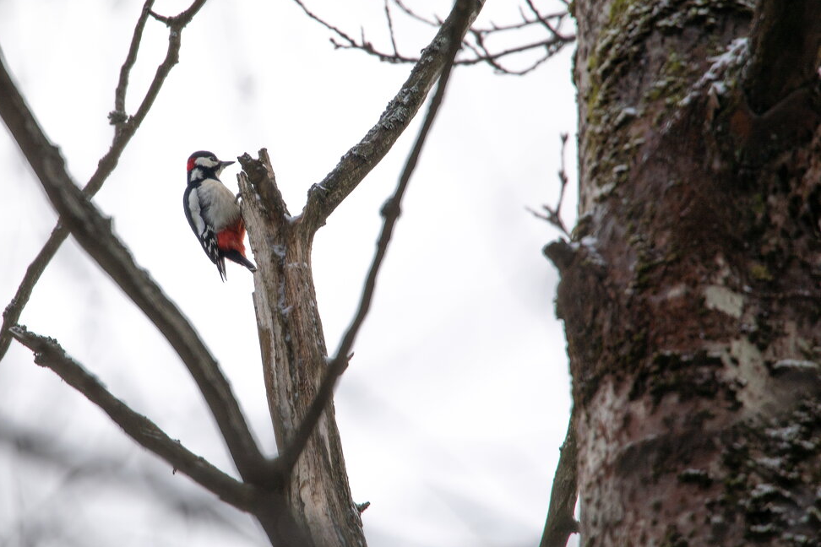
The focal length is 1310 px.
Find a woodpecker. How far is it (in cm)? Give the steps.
Location: (214, 212)
Edges: (196, 151), (224, 279)
Apparent span = sqrt((224 - 196)^2 + (279 - 151)^2) = 131 px
Real span: about 22.0 cm
Depth = focal length * real span / apparent span = 1310 * 22.0 / 131 = 220.0 cm
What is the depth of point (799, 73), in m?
0.855
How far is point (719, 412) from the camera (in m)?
0.834
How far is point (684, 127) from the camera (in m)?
0.874
